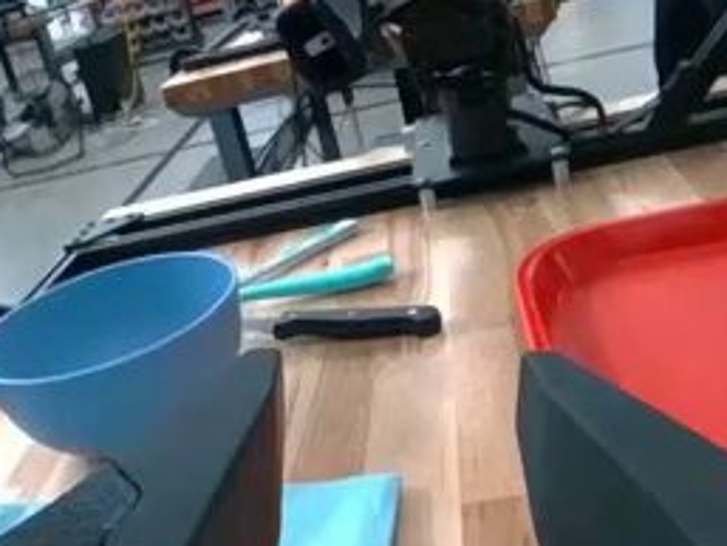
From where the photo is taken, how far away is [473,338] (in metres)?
0.52

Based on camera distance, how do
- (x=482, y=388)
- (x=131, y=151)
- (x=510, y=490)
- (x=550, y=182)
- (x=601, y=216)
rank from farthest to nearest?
(x=131, y=151), (x=550, y=182), (x=601, y=216), (x=482, y=388), (x=510, y=490)

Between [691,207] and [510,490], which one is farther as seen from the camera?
[691,207]

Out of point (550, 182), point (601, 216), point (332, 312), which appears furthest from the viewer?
point (550, 182)

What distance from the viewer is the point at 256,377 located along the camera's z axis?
0.10m

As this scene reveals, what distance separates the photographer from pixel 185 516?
0.07m

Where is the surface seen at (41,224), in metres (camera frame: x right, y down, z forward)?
(-1.447, -0.216, 4.043)

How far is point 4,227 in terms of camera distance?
413.9cm

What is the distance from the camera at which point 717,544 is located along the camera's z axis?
6.6cm

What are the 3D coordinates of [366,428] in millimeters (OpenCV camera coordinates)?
(1, 78, 463)

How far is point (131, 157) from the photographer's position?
15.741 ft

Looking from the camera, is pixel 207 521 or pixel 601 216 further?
pixel 601 216

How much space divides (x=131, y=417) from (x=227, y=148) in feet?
5.16

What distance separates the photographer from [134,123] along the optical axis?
5349 millimetres

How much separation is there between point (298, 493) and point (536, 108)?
18.73 inches

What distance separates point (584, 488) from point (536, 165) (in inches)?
26.37

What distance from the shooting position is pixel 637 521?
7.6 cm

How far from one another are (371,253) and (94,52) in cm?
499.3

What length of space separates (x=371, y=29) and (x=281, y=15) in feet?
0.20

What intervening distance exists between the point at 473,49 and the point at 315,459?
1.237 feet

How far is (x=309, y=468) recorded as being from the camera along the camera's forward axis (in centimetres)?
44.3

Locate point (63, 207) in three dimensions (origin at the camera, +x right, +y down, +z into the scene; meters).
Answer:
(-1.396, -0.303, 4.195)
